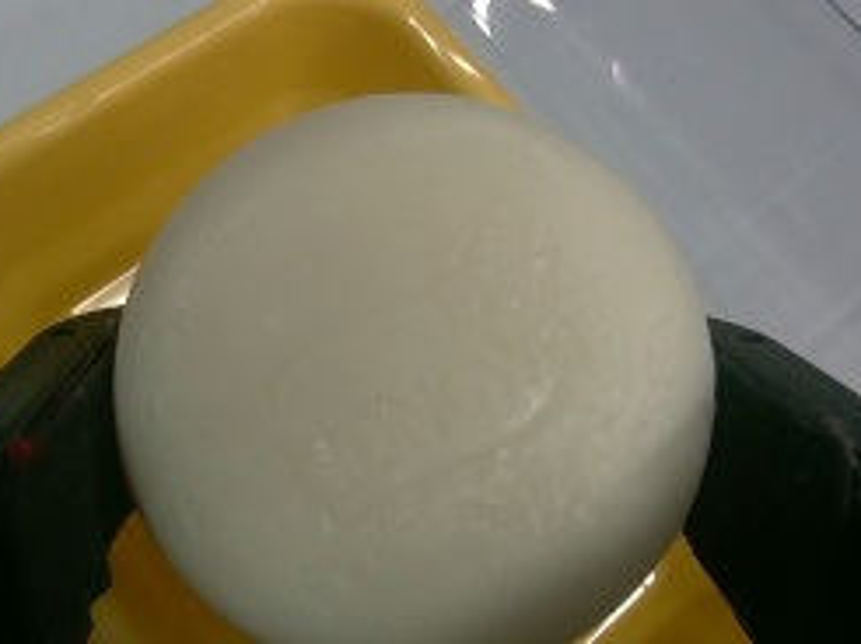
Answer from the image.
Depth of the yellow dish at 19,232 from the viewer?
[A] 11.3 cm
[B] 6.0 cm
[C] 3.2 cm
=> A
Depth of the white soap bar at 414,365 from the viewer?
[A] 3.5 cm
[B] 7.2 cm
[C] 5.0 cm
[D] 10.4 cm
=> B
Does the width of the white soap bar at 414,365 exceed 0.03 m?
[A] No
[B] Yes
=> B
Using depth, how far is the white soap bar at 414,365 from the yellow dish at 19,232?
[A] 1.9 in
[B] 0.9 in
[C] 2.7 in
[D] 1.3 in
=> C
